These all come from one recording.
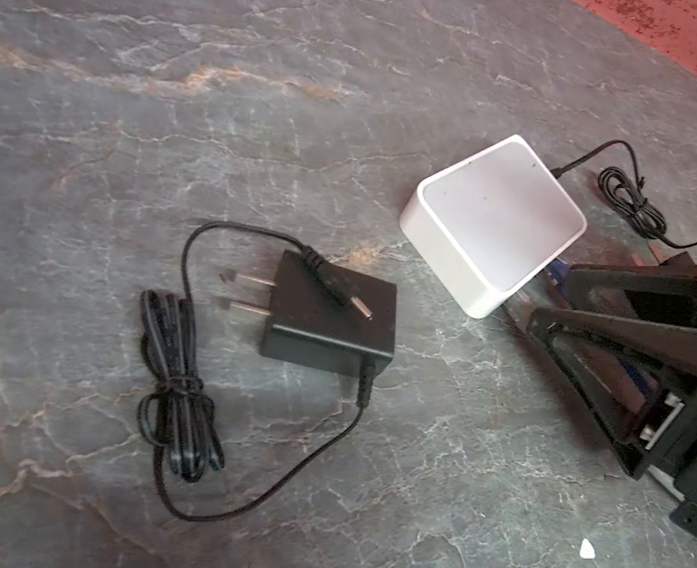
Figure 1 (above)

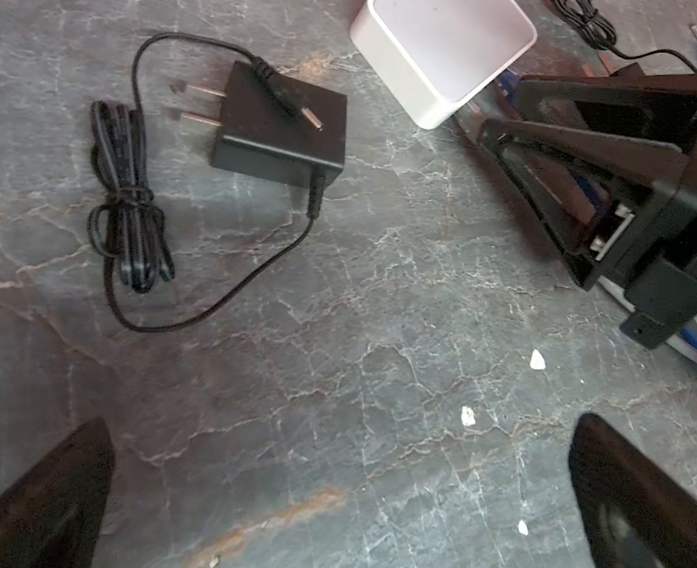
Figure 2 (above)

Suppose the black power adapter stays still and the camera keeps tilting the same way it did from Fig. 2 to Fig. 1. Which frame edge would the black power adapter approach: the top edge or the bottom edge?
the bottom edge
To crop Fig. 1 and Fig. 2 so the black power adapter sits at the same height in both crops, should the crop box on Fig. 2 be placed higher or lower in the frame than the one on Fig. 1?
higher
